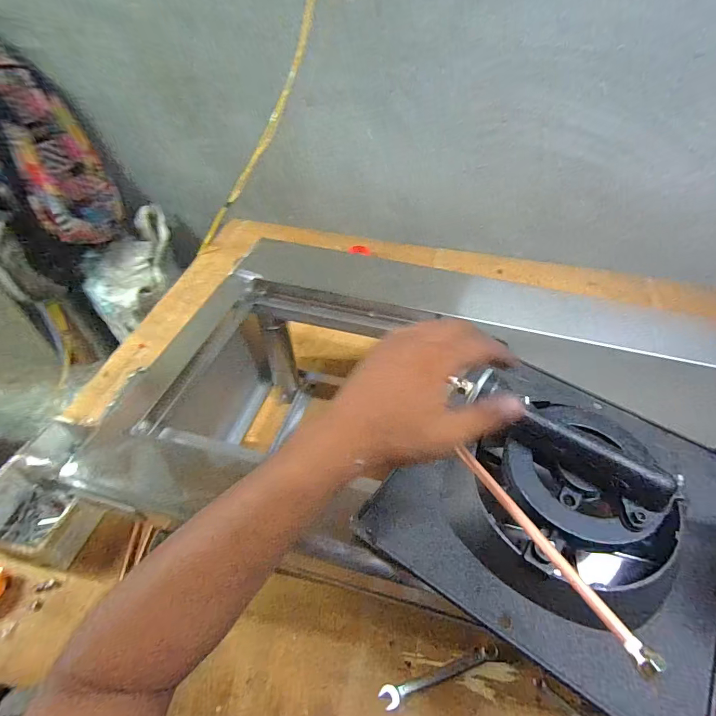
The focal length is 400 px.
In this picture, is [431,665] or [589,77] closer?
[431,665]

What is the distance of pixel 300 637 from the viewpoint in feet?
1.78

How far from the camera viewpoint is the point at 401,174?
3.681ft

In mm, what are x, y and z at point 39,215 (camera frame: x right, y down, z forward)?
(-849, -373, 1162)

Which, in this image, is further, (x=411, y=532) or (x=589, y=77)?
(x=589, y=77)

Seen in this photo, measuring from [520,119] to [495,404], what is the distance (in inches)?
38.90

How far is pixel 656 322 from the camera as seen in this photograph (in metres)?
0.85

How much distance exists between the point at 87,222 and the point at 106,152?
201mm

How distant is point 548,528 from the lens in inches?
11.92

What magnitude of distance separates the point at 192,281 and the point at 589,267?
3.573 ft

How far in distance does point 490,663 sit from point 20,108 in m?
1.56

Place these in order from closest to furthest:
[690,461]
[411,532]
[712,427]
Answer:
[411,532], [690,461], [712,427]

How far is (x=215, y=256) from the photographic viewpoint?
1140 mm

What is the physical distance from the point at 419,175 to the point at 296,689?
45.18 inches

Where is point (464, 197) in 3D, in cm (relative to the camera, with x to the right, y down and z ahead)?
(30.2, -43.5, 113.1)

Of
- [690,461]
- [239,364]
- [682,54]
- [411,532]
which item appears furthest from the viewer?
[682,54]

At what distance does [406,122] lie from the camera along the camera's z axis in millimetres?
1047

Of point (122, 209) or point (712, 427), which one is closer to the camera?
point (712, 427)

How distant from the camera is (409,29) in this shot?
0.93 meters

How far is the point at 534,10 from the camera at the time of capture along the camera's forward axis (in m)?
0.85

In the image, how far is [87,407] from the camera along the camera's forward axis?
77.9 cm

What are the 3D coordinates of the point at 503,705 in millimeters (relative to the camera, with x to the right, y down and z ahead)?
(197, 470, 484)

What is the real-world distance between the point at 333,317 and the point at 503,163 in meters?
0.75
